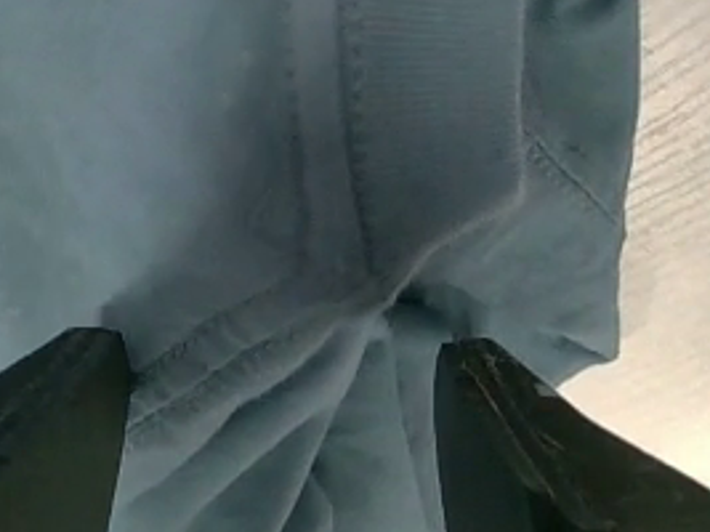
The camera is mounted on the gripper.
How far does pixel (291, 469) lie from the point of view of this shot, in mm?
185
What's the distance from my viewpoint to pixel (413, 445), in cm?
22.2
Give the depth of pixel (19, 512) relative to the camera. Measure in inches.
4.0
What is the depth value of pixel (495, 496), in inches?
4.3
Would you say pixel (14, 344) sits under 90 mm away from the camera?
no
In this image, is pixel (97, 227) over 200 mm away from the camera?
no
